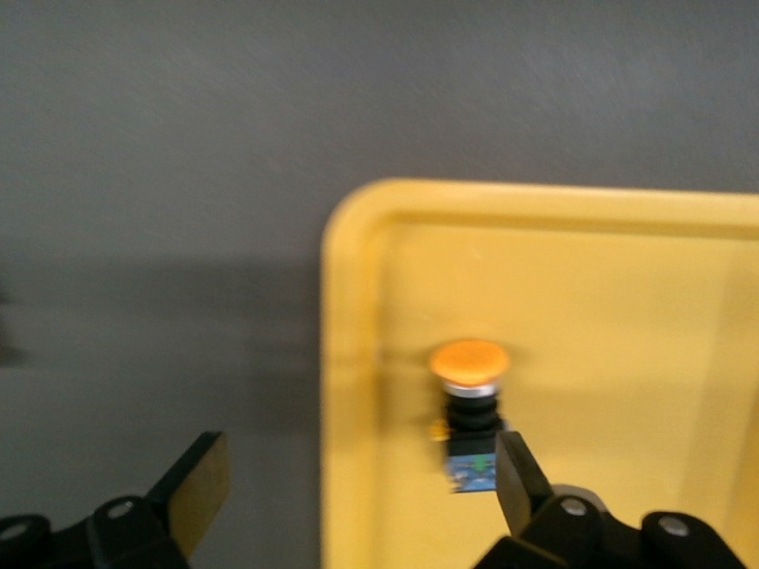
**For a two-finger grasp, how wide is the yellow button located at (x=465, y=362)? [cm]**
3.9 cm

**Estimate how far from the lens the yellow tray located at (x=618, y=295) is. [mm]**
247 mm

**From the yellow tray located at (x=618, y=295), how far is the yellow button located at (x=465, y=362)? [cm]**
9.3 cm

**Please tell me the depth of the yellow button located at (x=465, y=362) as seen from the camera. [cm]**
23.3 cm

